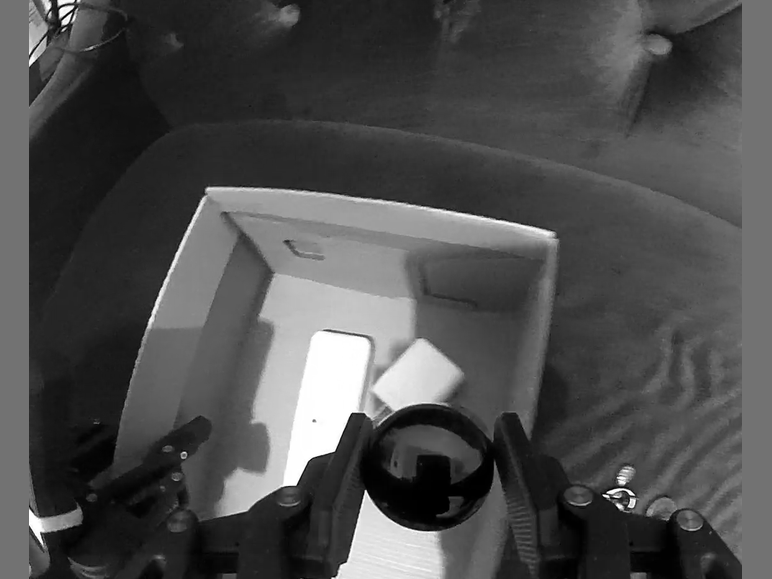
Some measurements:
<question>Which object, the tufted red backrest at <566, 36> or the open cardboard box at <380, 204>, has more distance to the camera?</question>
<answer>the tufted red backrest</answer>
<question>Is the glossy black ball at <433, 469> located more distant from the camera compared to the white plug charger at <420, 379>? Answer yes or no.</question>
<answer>no</answer>
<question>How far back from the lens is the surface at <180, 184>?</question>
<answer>approx. 415 mm</answer>
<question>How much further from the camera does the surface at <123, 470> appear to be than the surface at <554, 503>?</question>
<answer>approx. 102 mm</answer>
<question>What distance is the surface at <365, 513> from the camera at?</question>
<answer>approx. 236 mm</answer>
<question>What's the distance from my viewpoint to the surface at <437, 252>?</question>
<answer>approx. 222 mm</answer>
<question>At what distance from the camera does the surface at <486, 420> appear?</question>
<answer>approx. 250 mm</answer>
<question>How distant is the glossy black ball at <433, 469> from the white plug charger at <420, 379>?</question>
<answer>approx. 150 mm</answer>
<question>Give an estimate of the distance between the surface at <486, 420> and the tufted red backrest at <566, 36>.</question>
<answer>approx. 316 mm</answer>
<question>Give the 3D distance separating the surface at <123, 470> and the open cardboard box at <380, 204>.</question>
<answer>approx. 215 mm</answer>
